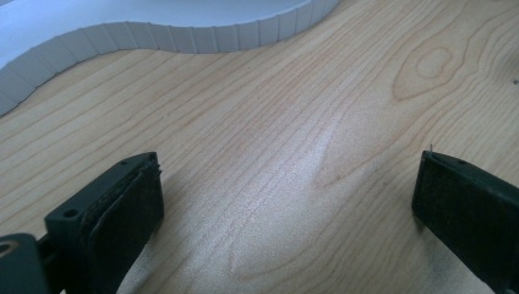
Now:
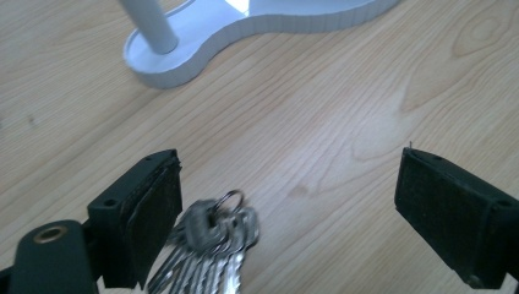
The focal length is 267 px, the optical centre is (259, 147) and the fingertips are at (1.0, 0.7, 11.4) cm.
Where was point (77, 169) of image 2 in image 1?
out of view
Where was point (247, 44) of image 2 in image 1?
[105, 64]
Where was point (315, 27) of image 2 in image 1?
[204, 45]
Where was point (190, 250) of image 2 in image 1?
out of view
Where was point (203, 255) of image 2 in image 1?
out of view
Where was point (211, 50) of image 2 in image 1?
[38, 72]
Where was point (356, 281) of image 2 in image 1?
out of view
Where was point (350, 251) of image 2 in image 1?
out of view
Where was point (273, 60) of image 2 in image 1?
[136, 92]
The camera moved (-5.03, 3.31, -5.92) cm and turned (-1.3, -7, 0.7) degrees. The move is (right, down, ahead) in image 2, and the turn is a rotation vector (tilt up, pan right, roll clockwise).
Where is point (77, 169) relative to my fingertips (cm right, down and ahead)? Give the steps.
Match in image 1: out of view, so can't triangulate
Estimated depth ≈ 16.6 cm
Right of the camera ≈ -11.5 cm
Down from the camera ≈ 1.4 cm
Offset = (right, down, depth) − fingertips = (-11.5, 1.4, 16.6) − (1.0, 0.7, 11.4) = (-12.5, 0.7, 5.2) cm
Would the fingertips close on that exact spot? no
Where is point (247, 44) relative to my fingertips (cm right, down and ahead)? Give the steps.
Match in image 1: (105, 64)
Lens distortion: small
Without the rotation = (105, 64) rotated by (1.3, 7, -0.7) degrees = (144, 64)
Shift in x = 144 − 247 = -103 px
Pixels from centre = 144 − 259 = -115 px
Depth = (focal length × move right − pixels from centre × move ahead) / shift = (267 × (-5.03) − (-115) × (-5.92)) / (-103) = (-1343.01 − 680.8) / (-103) = -2023.81 / (-103) = 19.6 cm
Right of the camera = (x − centre x) × depth / focal length = (247 − 259) × 19.6 / 267 = -0.9 cm
Down from the camera = (y − centre y) × depth / focal length = (44 − 147) × 19.6 / 267 = -7.6 cm
Offset = (right, down, depth) − fingertips = (-0.9, -7.6, 19.6) − (1.0, 0.7, 11.4) = (-1.9, -8.3, 8.2) cm
Would the fingertips close on that exact spot? no
